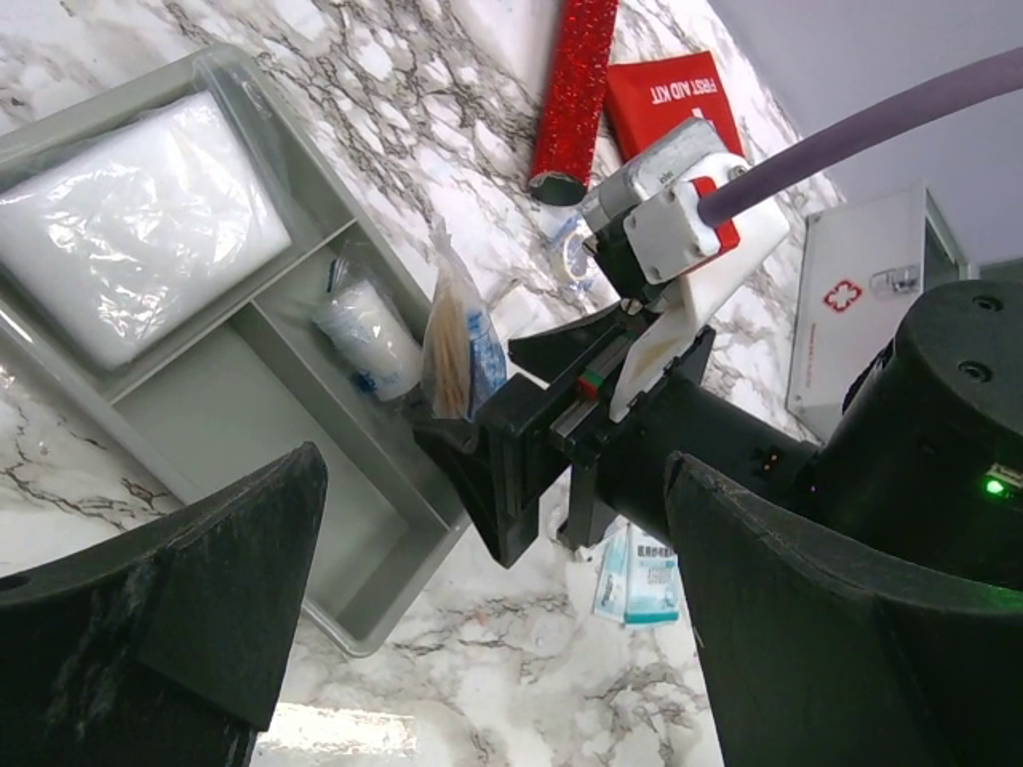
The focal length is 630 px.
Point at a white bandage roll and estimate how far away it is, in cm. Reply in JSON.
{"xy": [363, 328], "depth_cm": 29.2}
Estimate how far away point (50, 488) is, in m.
0.23
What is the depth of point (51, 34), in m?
0.25
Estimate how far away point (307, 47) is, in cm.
32.3
